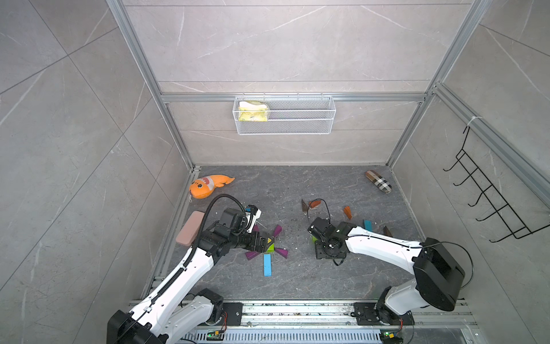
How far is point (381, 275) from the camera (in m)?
0.84
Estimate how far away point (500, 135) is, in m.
0.65
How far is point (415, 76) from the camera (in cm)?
88.6
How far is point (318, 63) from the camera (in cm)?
84.0
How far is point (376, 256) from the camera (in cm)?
53.8
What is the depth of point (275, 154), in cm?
122.2
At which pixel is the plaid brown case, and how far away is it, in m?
(381, 183), 1.106 m
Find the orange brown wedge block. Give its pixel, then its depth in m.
(347, 209), 1.013 m
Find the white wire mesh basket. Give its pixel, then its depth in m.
(318, 117), 0.901 m
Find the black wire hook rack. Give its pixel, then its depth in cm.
(518, 230), 59.3 cm
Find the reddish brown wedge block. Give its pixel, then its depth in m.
(314, 203), 1.056 m
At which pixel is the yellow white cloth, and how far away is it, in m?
(251, 111), 0.885 m
